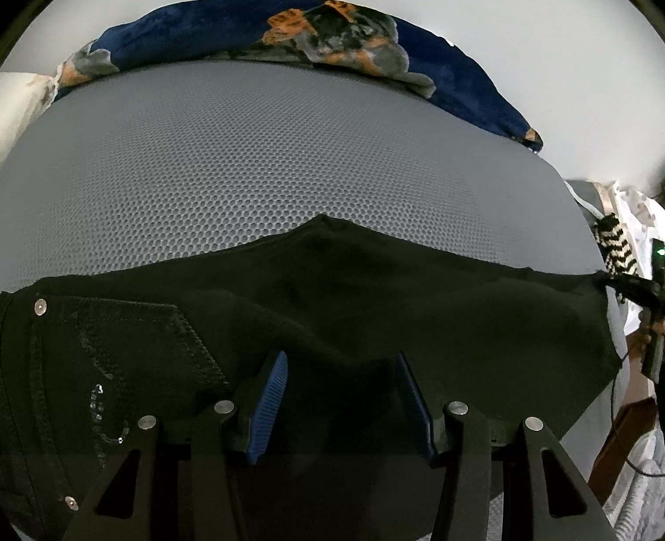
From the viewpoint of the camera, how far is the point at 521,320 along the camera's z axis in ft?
0.53

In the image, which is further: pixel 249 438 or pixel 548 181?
pixel 548 181

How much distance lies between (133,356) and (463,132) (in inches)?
19.19

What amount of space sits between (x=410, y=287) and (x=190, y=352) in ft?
0.44

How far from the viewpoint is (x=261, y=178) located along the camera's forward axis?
20.5 cm

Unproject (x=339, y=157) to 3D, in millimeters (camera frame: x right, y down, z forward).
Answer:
(6, -108, 241)

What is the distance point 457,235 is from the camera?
241 millimetres

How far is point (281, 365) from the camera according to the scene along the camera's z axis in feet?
0.36

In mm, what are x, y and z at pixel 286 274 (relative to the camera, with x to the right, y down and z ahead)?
(-27, 2, 158)

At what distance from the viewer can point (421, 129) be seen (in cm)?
31.8

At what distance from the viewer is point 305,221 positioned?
19.8 cm

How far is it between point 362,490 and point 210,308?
0.12 m

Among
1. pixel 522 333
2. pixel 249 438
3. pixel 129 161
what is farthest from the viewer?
pixel 129 161

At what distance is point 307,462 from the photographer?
0.10 meters

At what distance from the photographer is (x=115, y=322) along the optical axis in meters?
0.11

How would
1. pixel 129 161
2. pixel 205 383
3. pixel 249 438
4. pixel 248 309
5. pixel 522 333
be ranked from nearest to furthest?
pixel 249 438
pixel 205 383
pixel 248 309
pixel 522 333
pixel 129 161

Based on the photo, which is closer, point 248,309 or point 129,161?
point 248,309

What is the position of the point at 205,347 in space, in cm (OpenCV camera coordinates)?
(-6.2, 3.6, 11.7)

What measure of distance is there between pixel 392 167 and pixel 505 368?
21.0 centimetres

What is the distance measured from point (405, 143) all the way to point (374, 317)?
232 mm

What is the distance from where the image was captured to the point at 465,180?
292 millimetres

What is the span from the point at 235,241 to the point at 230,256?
24 millimetres

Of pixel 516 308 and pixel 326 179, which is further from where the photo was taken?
pixel 326 179
